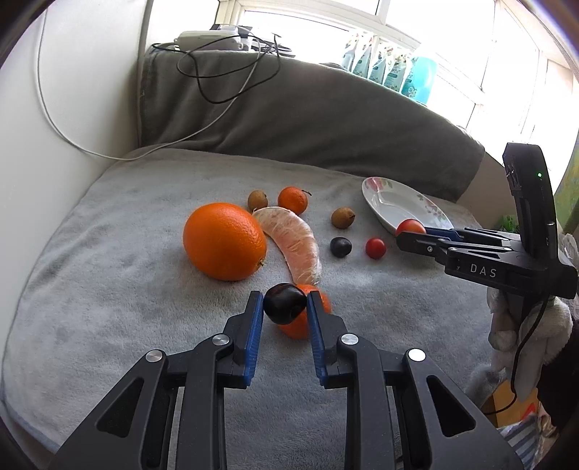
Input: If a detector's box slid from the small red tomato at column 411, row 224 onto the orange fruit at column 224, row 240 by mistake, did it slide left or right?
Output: left
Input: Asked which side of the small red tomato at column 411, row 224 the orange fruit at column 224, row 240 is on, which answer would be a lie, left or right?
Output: right
